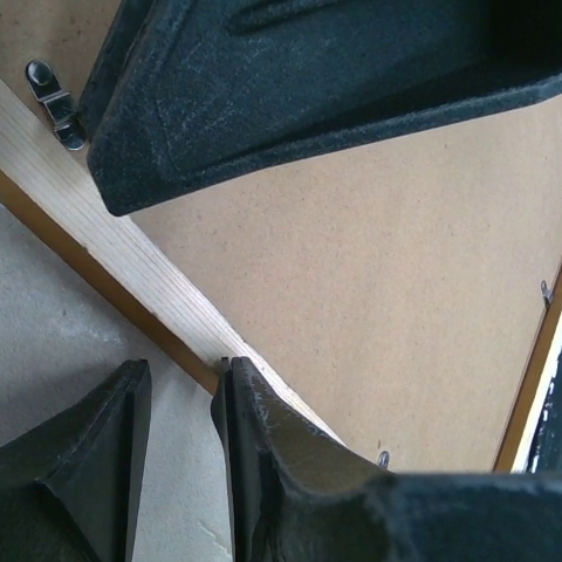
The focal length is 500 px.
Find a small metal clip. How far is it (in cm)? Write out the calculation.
Position in the image: (52, 96)
Endpoints: (33, 61), (80, 147)
Span in pixels = √((80 - 33)² + (147 - 61)²) = 98 px
Actual span ≈ 2.4 cm
Depth = focal length · actual span / span in pixels = 500 · 2.4 / 98 = 12.2 cm
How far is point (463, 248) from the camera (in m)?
0.26
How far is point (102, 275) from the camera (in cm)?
13.3
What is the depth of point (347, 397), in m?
0.20
